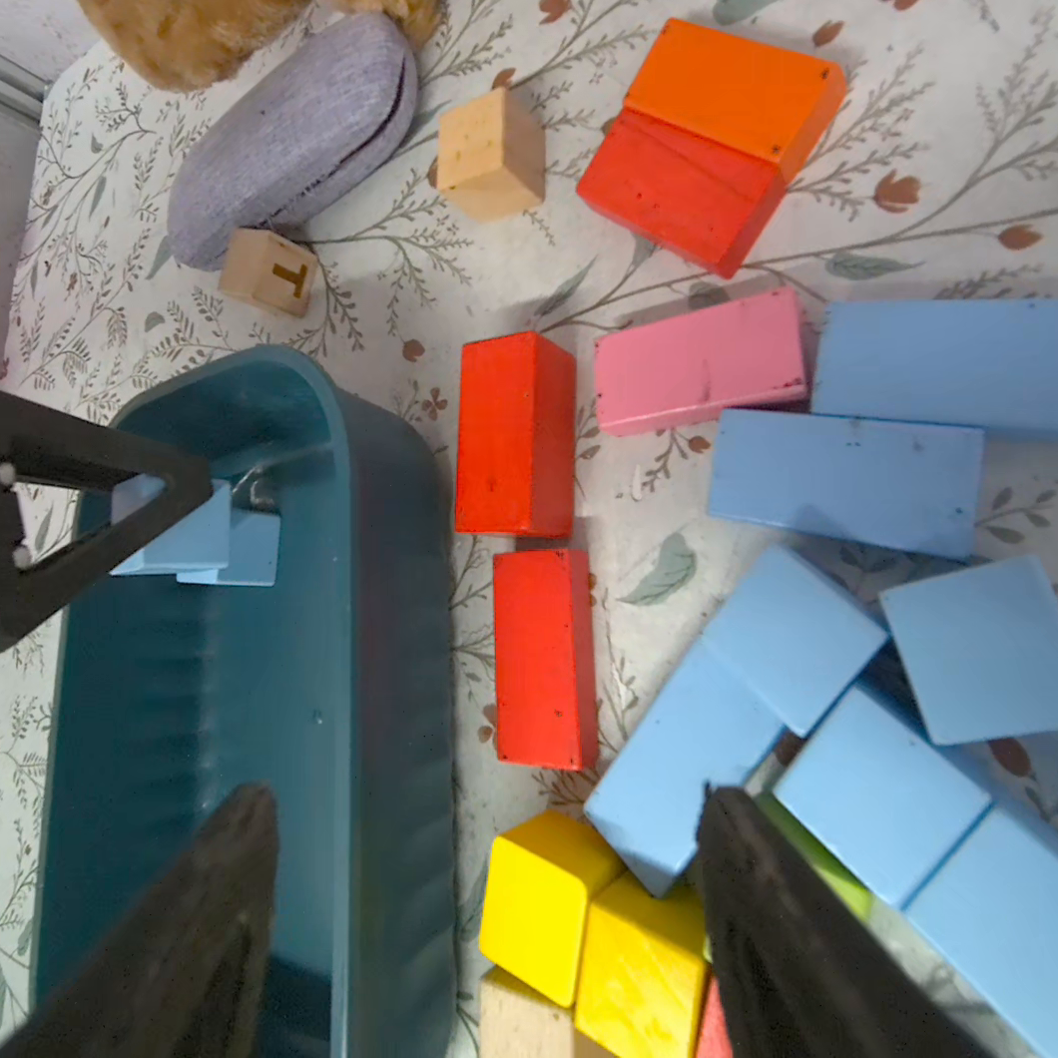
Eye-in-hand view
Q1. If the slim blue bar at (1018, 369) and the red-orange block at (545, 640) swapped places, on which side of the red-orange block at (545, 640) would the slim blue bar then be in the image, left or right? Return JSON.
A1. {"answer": "left"}

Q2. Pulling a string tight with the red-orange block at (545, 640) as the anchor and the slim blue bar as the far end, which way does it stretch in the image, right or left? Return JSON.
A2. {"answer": "right"}

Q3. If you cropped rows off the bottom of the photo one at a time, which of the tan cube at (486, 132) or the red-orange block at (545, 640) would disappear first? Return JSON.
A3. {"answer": "the red-orange block"}

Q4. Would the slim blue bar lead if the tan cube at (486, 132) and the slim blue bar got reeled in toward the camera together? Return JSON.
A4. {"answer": "yes"}

